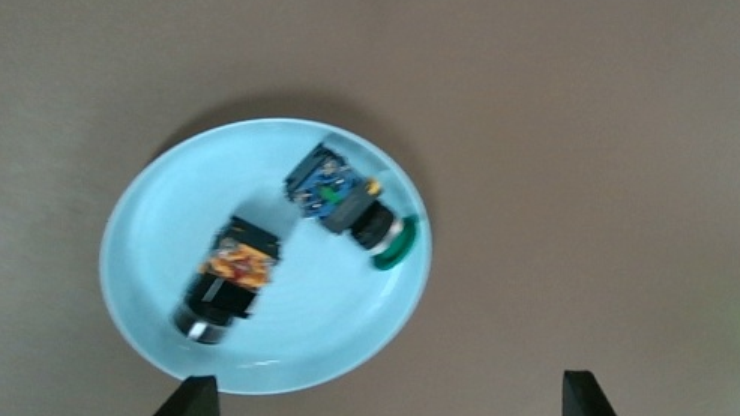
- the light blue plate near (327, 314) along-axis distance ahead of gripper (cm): 21.6
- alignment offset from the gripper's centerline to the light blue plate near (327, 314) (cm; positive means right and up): -5.8, -5.6
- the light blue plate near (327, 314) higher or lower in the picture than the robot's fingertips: higher
